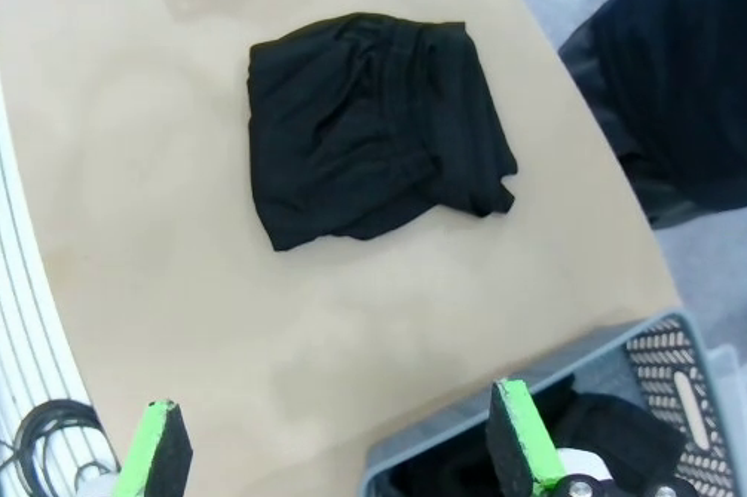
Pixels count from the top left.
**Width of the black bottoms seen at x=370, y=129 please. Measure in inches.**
I'd put it at 9.5 in.

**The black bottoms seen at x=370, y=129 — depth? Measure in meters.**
About 0.482 m.

